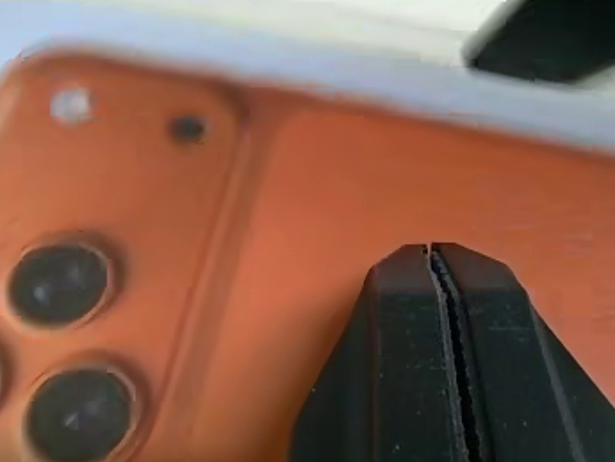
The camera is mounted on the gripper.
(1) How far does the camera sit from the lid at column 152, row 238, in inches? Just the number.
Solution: 4.3
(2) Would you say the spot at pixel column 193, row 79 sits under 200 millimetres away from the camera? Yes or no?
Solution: yes
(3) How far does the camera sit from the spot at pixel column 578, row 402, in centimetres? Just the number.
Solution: 6.4
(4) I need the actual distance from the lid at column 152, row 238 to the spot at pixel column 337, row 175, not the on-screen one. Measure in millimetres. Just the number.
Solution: 31
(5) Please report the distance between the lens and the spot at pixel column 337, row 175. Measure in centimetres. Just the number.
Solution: 11.4
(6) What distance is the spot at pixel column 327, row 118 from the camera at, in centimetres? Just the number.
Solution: 11.9
